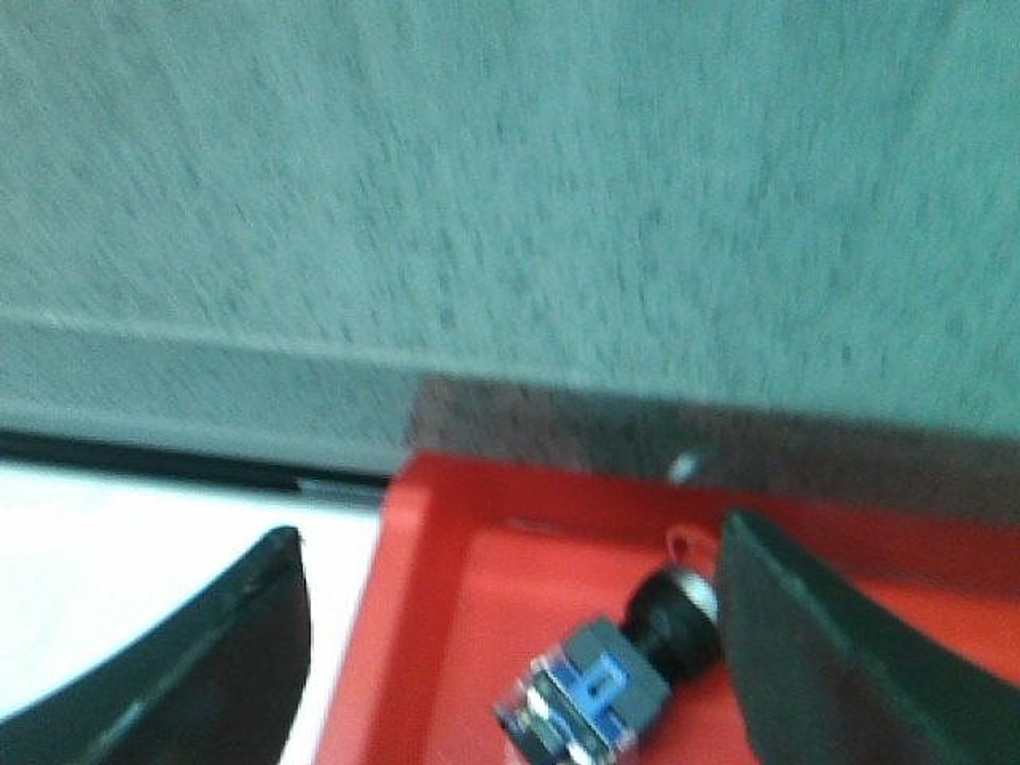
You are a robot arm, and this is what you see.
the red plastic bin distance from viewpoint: 26.2 cm
